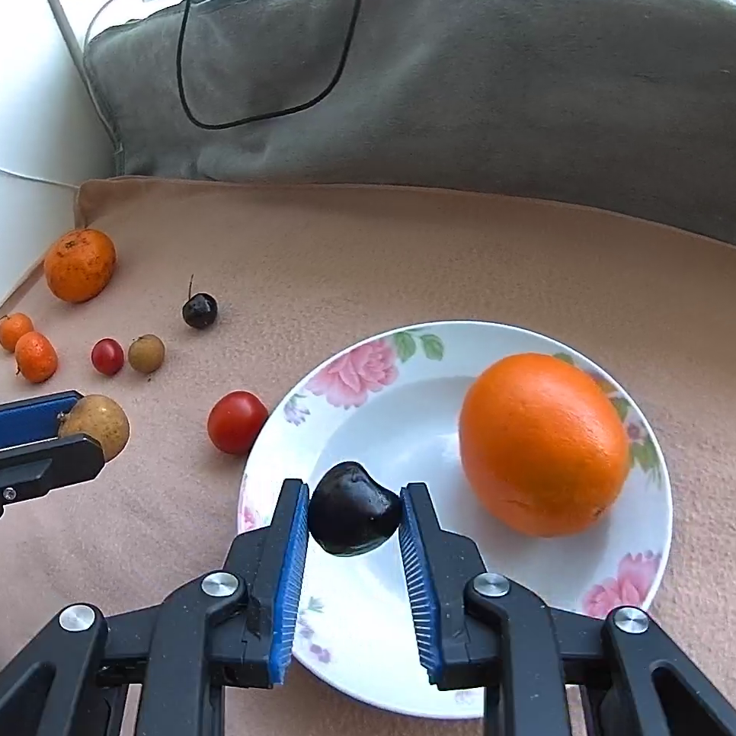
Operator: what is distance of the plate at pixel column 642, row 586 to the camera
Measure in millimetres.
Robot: approx. 135 millimetres
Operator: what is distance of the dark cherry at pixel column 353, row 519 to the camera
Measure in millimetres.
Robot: approx. 112 millimetres
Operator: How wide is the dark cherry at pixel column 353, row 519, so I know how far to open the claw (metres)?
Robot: approx. 0.022 metres
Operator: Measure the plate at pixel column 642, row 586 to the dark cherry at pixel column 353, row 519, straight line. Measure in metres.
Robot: approx. 0.117 metres
